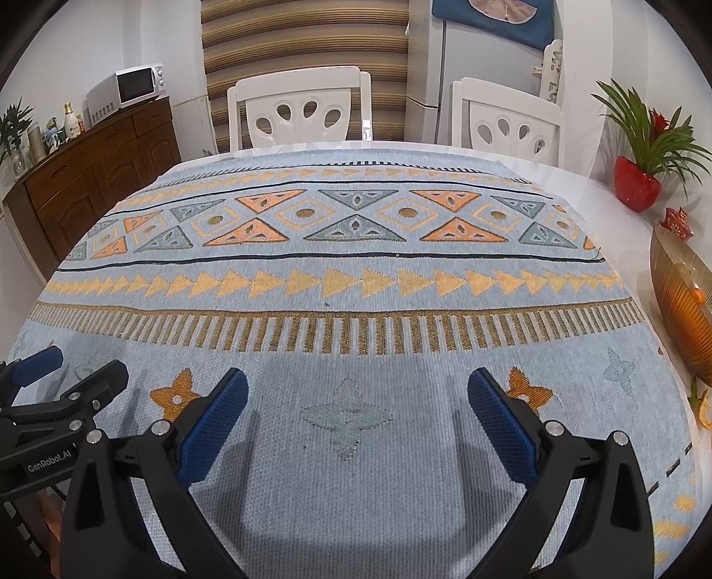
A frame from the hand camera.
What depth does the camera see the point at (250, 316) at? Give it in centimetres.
17.5 cm
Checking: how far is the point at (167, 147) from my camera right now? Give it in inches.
48.7 in
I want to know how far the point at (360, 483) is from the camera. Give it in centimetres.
10.5 cm
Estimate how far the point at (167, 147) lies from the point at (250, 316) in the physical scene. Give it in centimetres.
180.2 cm
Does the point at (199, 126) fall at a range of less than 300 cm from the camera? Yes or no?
yes
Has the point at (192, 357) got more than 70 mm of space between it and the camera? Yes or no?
yes
